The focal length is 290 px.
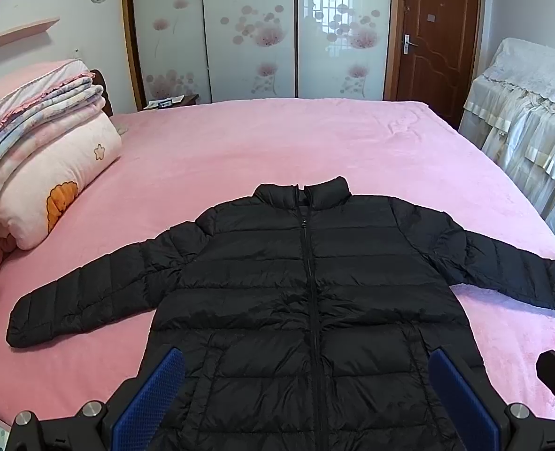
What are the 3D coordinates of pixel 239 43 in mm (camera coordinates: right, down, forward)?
(-314, -1387, 1879)

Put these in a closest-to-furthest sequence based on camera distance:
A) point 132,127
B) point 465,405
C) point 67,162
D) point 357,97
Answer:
point 465,405 < point 67,162 < point 132,127 < point 357,97

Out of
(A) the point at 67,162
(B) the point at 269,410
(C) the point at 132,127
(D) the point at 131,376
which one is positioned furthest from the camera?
(C) the point at 132,127

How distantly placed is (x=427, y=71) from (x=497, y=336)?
2.819 m

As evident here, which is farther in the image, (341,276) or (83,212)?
(83,212)

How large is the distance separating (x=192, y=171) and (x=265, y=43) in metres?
1.581

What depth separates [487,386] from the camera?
63 mm

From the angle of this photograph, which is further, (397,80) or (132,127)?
(397,80)

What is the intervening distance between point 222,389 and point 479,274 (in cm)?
45.2

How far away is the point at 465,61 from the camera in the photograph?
2.124 m

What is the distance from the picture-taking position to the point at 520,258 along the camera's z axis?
437mm

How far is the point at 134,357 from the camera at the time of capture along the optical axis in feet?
1.230

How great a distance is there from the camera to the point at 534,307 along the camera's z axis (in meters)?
0.365

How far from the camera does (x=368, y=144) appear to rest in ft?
3.072

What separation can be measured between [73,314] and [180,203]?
1.240ft

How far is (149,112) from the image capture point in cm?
160.7

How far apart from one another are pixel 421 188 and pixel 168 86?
7.249ft

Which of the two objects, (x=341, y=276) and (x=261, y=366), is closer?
(x=261, y=366)

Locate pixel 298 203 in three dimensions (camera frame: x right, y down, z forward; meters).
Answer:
(0.042, -0.045, 0.595)

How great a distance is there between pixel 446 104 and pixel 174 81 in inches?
101.21

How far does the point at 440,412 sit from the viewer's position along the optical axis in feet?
0.818

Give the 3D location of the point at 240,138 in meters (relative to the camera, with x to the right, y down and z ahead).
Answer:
(-0.138, -0.323, 1.033)

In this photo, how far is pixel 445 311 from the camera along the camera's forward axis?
355mm
